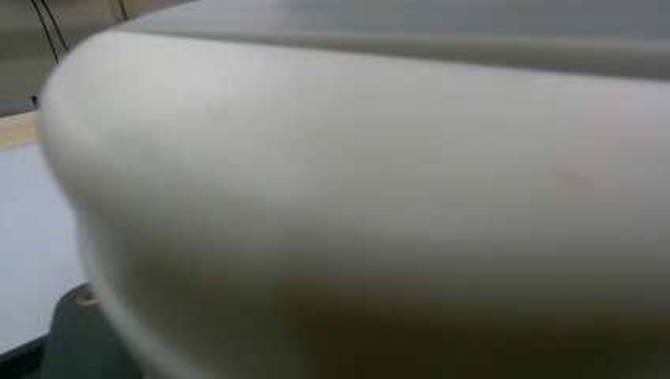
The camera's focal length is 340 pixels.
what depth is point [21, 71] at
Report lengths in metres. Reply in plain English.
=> The distance from the camera to point [21, 71] is 1.031 metres.
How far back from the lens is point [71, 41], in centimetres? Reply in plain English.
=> The distance between the lens and point [71, 41] is 108.0 centimetres.
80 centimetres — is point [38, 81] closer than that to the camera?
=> nope
